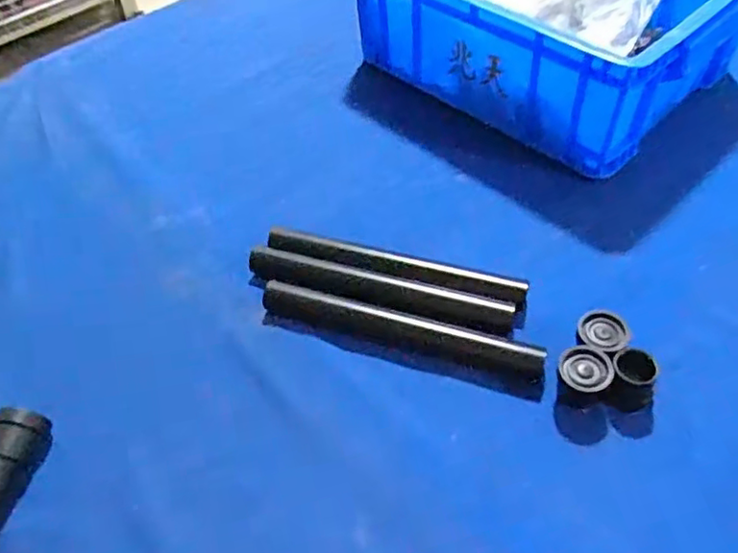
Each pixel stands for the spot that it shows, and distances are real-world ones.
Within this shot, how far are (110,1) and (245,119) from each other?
1696 mm

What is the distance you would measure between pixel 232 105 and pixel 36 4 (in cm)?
161.1

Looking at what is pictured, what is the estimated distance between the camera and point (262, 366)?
0.474 meters

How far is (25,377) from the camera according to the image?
1.573 feet

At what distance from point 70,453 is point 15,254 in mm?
224

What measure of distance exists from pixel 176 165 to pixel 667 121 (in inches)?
18.80

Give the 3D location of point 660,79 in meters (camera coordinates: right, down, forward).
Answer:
(0.244, -0.165, 0.524)

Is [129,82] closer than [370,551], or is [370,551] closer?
[370,551]

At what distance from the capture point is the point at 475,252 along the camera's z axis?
1.729ft

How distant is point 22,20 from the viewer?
1.885m

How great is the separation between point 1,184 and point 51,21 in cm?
160.8

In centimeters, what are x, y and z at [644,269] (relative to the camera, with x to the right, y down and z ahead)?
(22.5, -0.6, 51.2)

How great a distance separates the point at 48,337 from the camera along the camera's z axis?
1.668ft

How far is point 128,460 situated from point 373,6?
1.628 ft

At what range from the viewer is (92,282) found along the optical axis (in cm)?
54.8

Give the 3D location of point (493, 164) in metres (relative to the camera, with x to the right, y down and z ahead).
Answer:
(0.119, -0.107, 0.597)

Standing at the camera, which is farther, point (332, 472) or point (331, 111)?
point (331, 111)

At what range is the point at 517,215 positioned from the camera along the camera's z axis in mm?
557

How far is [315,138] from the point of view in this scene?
0.630m

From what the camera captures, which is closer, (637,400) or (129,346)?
(637,400)

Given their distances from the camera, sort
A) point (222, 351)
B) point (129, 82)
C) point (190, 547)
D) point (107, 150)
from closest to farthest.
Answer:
point (190, 547) < point (222, 351) < point (107, 150) < point (129, 82)

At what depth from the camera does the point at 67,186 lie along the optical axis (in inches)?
24.37

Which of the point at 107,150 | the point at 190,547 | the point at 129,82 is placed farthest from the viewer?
the point at 129,82
